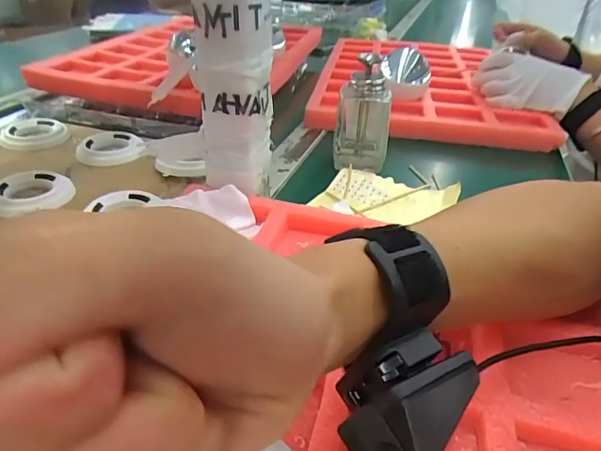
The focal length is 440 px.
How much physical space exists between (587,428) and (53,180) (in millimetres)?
449

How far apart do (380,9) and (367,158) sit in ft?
4.20

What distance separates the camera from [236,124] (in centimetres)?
35.1

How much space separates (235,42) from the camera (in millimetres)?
312

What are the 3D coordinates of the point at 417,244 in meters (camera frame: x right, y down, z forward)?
(0.046, 0.008, 0.176)

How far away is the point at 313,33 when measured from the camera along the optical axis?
940 millimetres

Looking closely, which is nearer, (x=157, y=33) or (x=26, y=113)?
(x=26, y=113)

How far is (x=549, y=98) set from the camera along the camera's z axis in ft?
2.00

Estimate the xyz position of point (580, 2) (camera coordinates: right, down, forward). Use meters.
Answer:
(1.369, -1.091, 2.169)

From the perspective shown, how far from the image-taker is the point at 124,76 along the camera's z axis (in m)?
0.67

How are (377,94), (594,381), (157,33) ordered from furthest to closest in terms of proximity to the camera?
(157,33) > (377,94) > (594,381)

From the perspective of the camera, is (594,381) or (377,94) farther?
(377,94)

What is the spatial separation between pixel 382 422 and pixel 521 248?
4.63 inches

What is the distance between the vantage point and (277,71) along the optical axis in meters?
0.81

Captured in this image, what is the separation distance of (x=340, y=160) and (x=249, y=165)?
16.7 centimetres

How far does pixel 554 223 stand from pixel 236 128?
0.23m

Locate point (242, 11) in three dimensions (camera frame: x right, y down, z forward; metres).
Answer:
(-0.040, -0.147, 0.304)

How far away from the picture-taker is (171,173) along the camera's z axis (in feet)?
1.47

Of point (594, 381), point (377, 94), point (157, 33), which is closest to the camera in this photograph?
point (594, 381)

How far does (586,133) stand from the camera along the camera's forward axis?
0.60m

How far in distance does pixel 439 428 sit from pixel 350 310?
0.186 feet

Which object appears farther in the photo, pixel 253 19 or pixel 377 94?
pixel 377 94

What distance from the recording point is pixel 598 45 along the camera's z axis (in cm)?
185.2
